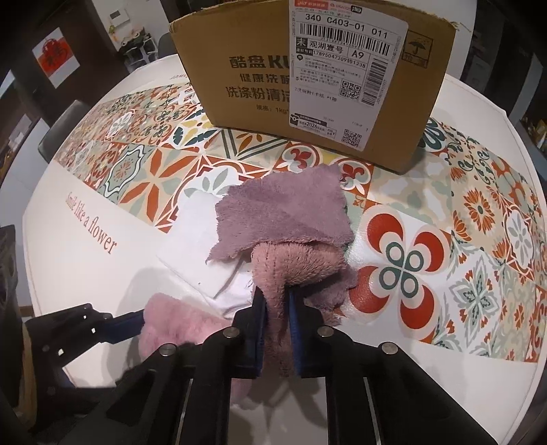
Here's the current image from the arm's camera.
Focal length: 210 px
Prompt: What's the as-the-crow-flies distance from the spot at 199,312 to the spot at 372,181, in cm? A rough figure will do.
Response: 18 cm

Prompt: I'd like the distance from the camera to the spot at 199,312. (Unit: cm) A rough figure will do.
Response: 12 cm

Prompt: What's the camera depth reading for the spot at 422,218, in cm? A rough figure will do.
Response: 15 cm

Prompt: Is it the case that the spot at 222,152 is closer to the camera than the spot at 248,326? Return a boolean.
Response: false

Prompt: What's the camera depth reading for the spot at 96,250, in cm? A rough figure will do.
Response: 19 cm

Prompt: Which is farther out, the spot at 372,181 or the spot at 279,330?
Response: the spot at 372,181

Prompt: Q: distance between the spot at 422,218 and the spot at 248,326, in cm? A rough figure will do.
Response: 17 cm

